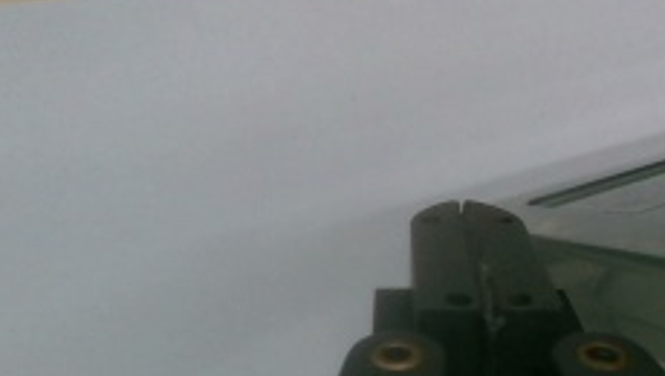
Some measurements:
**Question:** Please report the distance between the lens and the point at [169, 47]. Round it. Write numbers in words.
**Answer:** Twenty-three centimetres.

**Question:** Tell me how far into the scene the point at [284, 76] sits, measured from the camera. Round it. Write numbers in words.
**Answer:** Twenty-three centimetres.

**Question:** Give me the direct distance from the point at [169, 47] to the point at [47, 282]. Round it. Write numbers in words.
**Answer:** Ten centimetres.

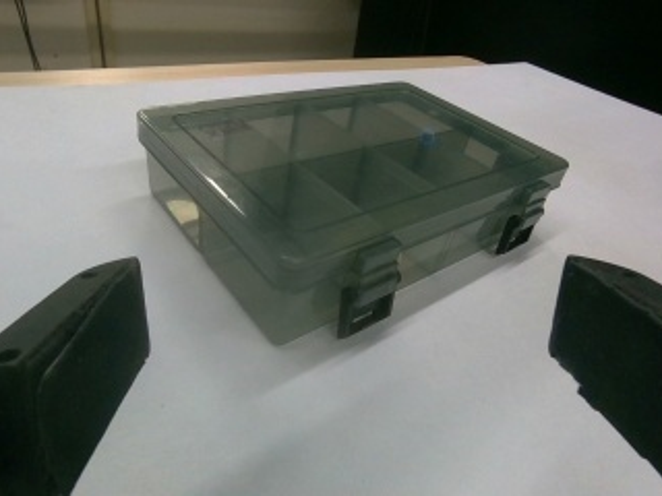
**Question:** Please report the distance between the lens and the point at [187, 428]. Round it. Write numbers in words.
**Answer:** Fourteen centimetres.

**Question:** Tell me how far into the scene the point at [170, 333] sits, measured from the camera. Round it. Write numbers in words.
**Answer:** Seventeen centimetres.

**Question:** Give me the direct distance from the point at [224, 172] to the point at [187, 428]. Round it. Write numbers in words.
**Answer:** Ten centimetres.

